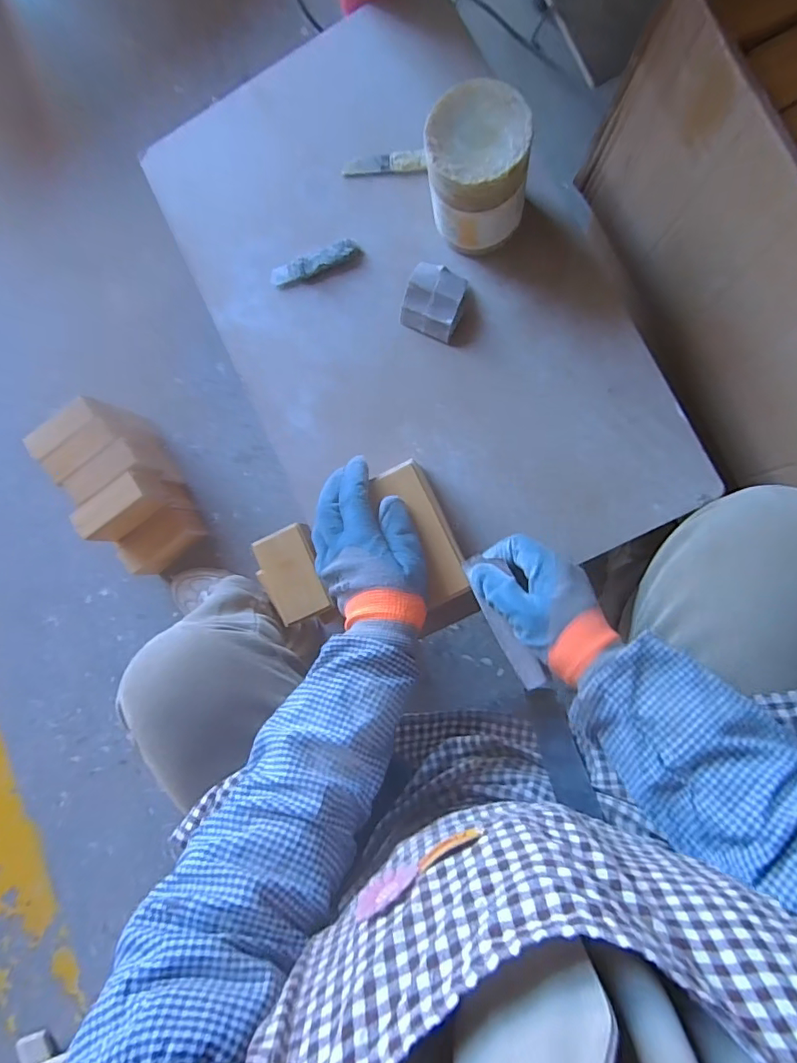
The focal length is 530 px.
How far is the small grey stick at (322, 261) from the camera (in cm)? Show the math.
Edge pixels: (272, 284), (359, 246)
True span ~ 9.5 cm
Apparent span = sqrt((359 - 272)**2 + (284 - 246)**2) = 95 px
Depth = focal length * true span / apparent span = 530 * 9.5 / 95 = 53.0 cm
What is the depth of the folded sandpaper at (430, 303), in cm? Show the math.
Edge pixels: (445, 266), (422, 335)
True span ~ 6.9 cm
Apparent span = sqrt((445 - 422)**2 + (335 - 266)**2) = 73 px
Depth = focal length * true span / apparent span = 530 * 6.9 / 73 = 50.1 cm
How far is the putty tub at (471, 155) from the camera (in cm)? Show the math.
Edge pixels: (478, 78), (478, 254)
True span ~ 15.3 cm
Apparent span = 254 - 78 = 176 px
Depth = focal length * true span / apparent span = 530 * 15.3 / 176 = 46.1 cm
